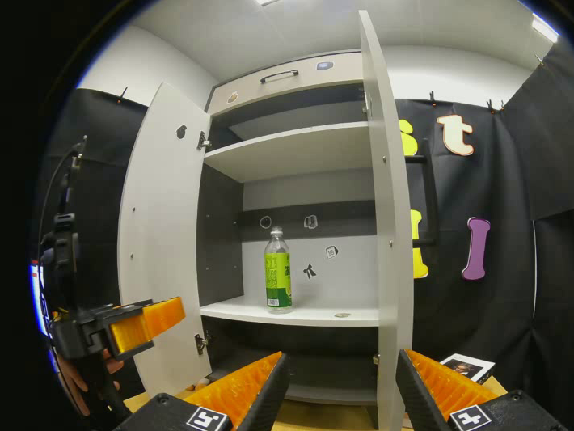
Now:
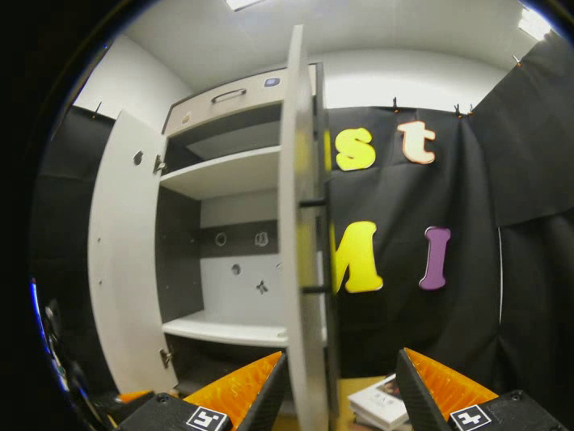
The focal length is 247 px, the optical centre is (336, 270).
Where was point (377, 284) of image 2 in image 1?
[423, 272]
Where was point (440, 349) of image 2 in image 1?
[477, 341]
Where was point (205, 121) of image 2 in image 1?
[254, 100]
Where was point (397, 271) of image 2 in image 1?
[441, 260]
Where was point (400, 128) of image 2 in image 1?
[439, 121]
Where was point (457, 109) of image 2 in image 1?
[489, 105]
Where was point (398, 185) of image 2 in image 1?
[441, 175]
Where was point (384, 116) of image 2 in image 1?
[422, 108]
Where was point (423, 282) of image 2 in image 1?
[465, 272]
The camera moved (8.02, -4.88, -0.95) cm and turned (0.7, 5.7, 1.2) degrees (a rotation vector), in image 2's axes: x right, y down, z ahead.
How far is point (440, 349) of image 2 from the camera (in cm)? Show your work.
Same point in image 1: (477, 341)
Lens distortion: too large to triangulate
Depth: about 95.9 cm
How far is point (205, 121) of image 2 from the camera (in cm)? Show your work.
Same point in image 1: (254, 100)
Lens distortion: too large to triangulate
Depth: about 44.6 cm
